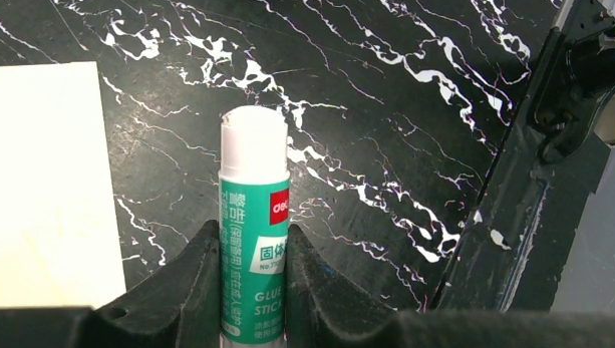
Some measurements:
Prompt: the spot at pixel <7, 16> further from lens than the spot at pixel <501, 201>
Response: No

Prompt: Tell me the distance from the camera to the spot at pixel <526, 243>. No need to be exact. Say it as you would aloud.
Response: Forty-five centimetres

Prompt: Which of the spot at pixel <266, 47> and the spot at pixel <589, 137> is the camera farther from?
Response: The spot at pixel <589, 137>

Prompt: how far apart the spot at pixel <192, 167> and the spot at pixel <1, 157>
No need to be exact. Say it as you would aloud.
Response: Thirteen centimetres

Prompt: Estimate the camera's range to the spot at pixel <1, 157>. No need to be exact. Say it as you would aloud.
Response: Twenty-six centimetres

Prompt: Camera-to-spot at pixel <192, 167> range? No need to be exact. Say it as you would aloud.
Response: Thirty-two centimetres

